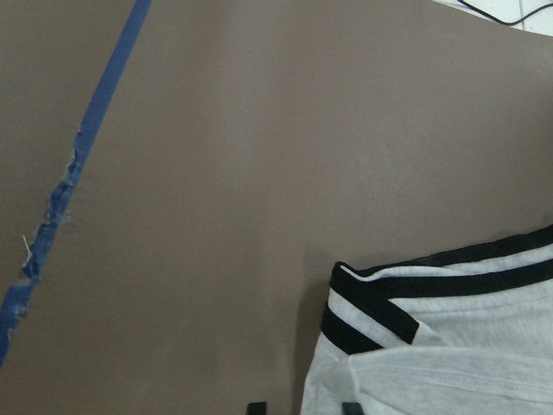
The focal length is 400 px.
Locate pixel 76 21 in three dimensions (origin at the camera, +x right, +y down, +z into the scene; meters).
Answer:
(-0.126, -0.119, 0.252)

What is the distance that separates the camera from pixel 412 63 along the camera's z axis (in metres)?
0.303

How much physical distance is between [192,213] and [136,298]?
53mm

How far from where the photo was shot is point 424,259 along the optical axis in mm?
242

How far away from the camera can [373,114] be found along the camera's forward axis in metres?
0.276

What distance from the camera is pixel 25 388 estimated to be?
0.574 ft

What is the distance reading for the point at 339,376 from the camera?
0.664 feet

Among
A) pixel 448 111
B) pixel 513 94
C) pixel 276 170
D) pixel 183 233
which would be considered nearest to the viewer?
pixel 183 233

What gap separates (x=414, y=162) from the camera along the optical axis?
268 mm

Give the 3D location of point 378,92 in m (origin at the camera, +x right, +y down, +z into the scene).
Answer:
(0.071, -0.083, 0.284)

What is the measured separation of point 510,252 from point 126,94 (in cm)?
25.8

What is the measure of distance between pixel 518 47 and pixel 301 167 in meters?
0.237

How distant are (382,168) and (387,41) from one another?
0.369 ft

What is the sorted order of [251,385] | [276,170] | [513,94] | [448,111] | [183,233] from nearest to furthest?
[251,385] → [183,233] → [276,170] → [448,111] → [513,94]

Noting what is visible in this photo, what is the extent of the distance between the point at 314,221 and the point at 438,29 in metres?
0.207

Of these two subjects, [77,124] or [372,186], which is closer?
[77,124]

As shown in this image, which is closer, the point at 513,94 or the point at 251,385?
the point at 251,385

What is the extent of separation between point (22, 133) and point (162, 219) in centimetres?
8.9

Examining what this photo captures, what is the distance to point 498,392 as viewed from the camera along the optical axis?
22.0 centimetres

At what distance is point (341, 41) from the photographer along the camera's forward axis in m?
0.295

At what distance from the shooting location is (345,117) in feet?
0.885

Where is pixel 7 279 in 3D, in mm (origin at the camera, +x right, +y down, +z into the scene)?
(-128, 33, 190)
